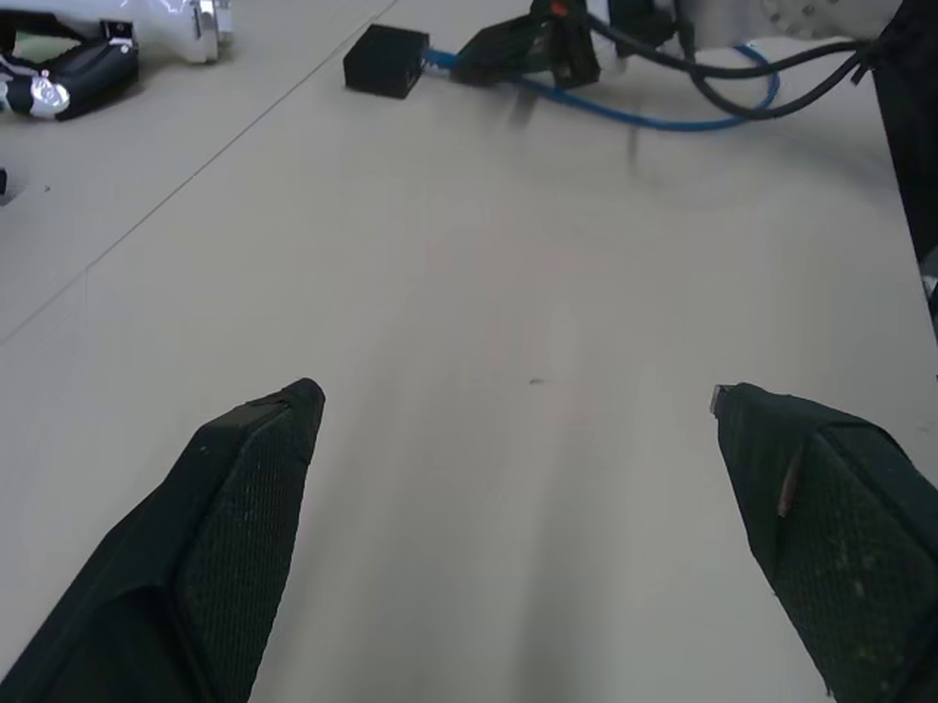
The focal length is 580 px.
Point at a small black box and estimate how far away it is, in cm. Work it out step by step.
Position in the image: (383, 65)
Edges: (348, 53), (421, 68)
Size in pixels = √((421 − 348)² + (68 − 53)²) = 75 px
Actual size ≈ 5.0 cm
Distance from the camera = focal length × actual size ÷ size in pixels = 580 × 5.0 ÷ 75 = 38.7 cm
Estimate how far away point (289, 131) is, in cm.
36.2
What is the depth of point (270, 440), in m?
0.079
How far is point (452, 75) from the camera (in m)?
0.405
